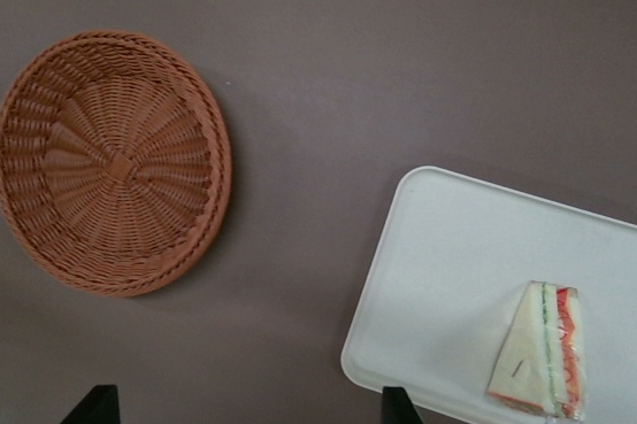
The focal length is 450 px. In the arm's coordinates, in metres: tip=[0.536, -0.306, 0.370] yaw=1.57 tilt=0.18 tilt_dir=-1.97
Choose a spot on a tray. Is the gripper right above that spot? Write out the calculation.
Tray: pixel (463, 243)
Going straight down, the gripper lands at: (327, 263)
Gap right in the picture: about 0.152 m
Gap up in the picture: about 0.024 m
Picture right, in the arm's axes = (cos(yaw), sin(yaw)) = (cos(1.57), sin(1.57)) = (0.001, 1.000)
Picture up, in the arm's axes = (-sin(yaw), cos(yaw)) = (-1.000, 0.001)
Move = gap right * picture right + gap up * picture up = 0.152 * (0.001, 1.000) + 0.024 * (-1.000, 0.001) = (-0.024, 0.152) m
Goal = tip + move = (0.536, -0.306) + (-0.024, 0.152) = (0.512, -0.154) m
Length of the move = sqrt((-0.024)^2 + 0.152^2) = 0.154 m
Lined up (within 0.02 m)? 0.154 >= 0.02, so no
